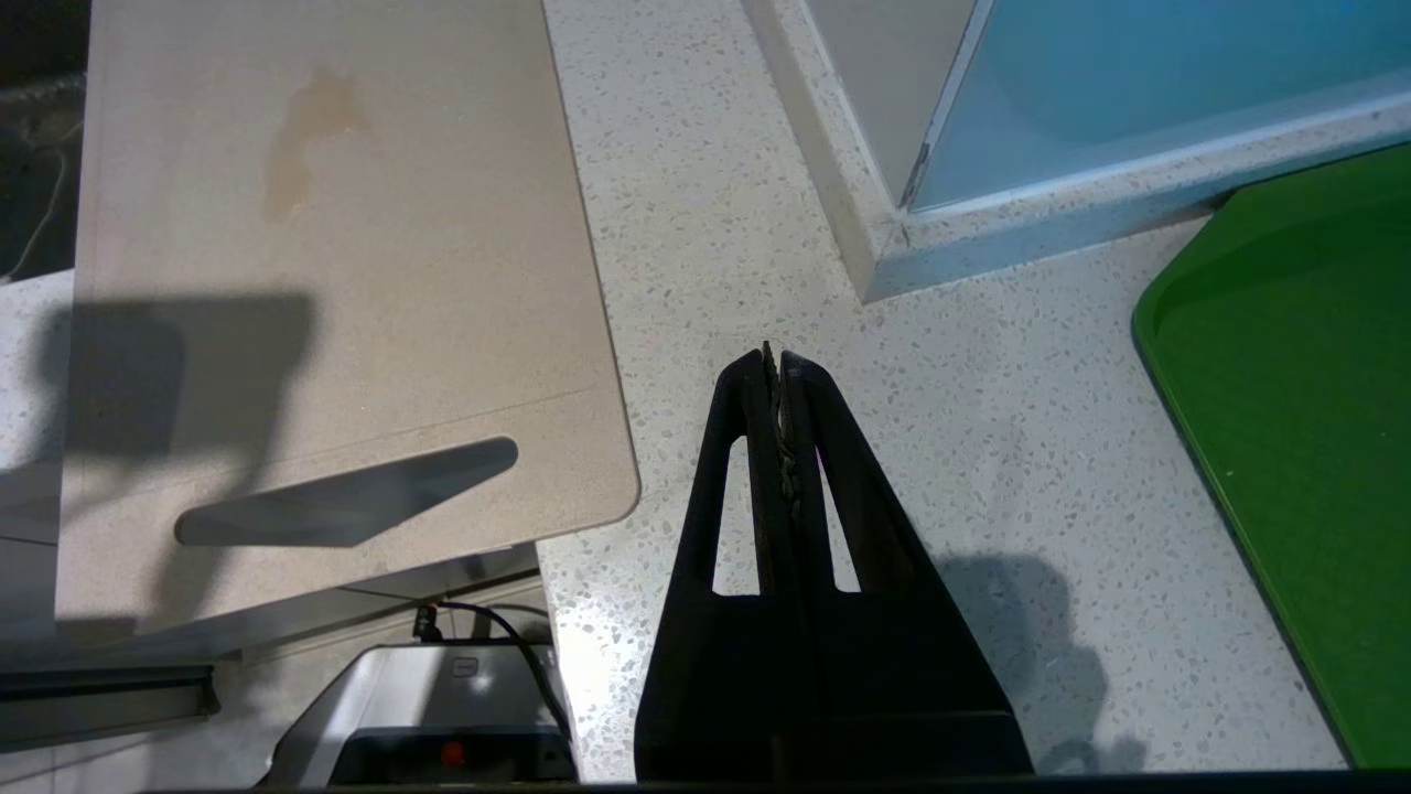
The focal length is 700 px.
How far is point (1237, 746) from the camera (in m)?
0.27
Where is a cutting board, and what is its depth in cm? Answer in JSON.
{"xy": [331, 277], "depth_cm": 35.0}
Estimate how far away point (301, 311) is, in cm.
34.4
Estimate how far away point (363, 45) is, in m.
0.40
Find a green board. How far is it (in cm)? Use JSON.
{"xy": [1300, 440], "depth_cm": 30.4}
